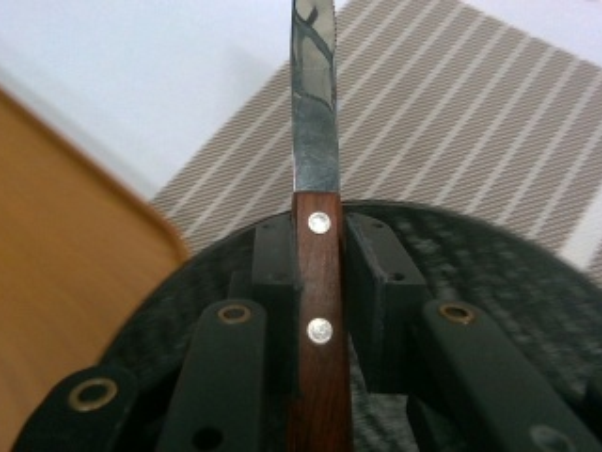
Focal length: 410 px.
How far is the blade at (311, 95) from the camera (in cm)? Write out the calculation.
True size ≈ 1.2 cm
Edges: (292, 96), (335, 95)
Apparent size = √((335 − 292)² + (96 − 95)²) = 43 px
Depth = focal length × true size / apparent size = 410 × 1.2 / 43 = 11.4 cm
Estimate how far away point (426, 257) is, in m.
0.147
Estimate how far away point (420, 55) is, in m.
0.205
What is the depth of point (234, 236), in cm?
15.0
